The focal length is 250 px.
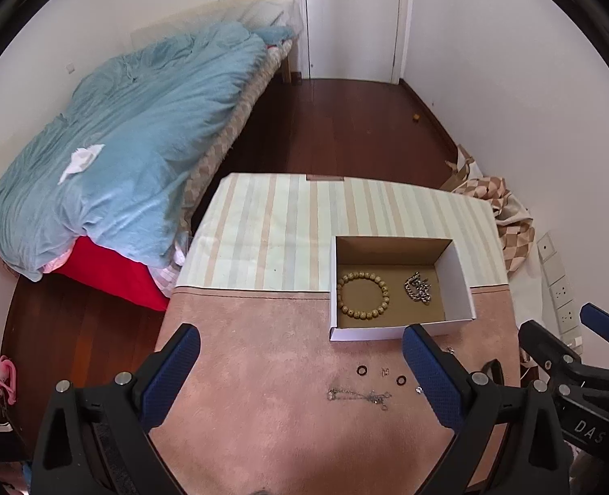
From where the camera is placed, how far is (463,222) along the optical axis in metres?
0.416

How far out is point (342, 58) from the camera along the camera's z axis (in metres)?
1.789

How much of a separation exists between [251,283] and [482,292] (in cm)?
37.7

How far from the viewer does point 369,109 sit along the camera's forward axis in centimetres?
159.1

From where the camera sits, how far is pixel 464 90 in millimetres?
977

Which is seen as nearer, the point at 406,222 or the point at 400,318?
the point at 400,318

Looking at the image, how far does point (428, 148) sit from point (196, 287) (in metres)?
1.487

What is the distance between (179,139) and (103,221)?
0.707ft

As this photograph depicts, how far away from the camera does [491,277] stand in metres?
0.348

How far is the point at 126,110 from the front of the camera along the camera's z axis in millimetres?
554

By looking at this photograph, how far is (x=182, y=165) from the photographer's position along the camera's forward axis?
42.7 cm

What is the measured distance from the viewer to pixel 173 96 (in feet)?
1.659

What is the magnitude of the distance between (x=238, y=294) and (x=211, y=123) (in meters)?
0.419

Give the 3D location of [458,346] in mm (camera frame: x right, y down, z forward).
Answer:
(224, 142, 291)

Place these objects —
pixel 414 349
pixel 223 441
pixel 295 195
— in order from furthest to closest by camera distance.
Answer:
1. pixel 295 195
2. pixel 223 441
3. pixel 414 349

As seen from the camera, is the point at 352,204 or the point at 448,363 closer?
the point at 448,363

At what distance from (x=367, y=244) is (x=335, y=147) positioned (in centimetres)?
111.7

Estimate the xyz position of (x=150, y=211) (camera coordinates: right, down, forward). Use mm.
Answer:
(-259, -62, 362)

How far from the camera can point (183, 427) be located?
238mm

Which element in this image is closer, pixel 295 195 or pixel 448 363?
pixel 448 363

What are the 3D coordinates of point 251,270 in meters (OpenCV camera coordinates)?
(-0.080, 0.035, 0.373)

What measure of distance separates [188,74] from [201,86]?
161 millimetres

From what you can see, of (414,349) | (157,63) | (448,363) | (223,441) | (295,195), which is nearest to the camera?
(448,363)
